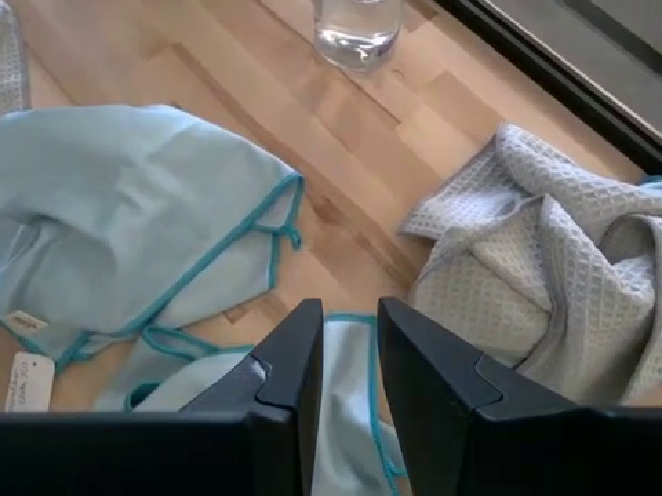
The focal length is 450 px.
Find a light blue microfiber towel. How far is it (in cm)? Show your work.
Position in the image: (116, 214)
Edges: (43, 111), (198, 319)
Size in the image = sqrt((198 - 43)^2 + (319 - 111)^2) = 259 px
True size: about 19.4 cm
Distance from the camera = focal length * true size / size in the image = 450 * 19.4 / 259 = 33.7 cm
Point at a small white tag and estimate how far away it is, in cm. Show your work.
Position in the image: (31, 386)
Edges: (10, 380), (51, 387)
Size in the image = sqrt((51 - 10)^2 + (387 - 380)^2) = 42 px
True size: about 3.3 cm
Distance from the camera = focal length * true size / size in the image = 450 * 3.3 / 42 = 35.4 cm
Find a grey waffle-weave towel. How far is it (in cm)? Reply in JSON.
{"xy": [588, 276], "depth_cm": 27.8}
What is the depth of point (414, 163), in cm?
40.4
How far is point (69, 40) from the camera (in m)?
0.46
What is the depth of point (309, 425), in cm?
7.3
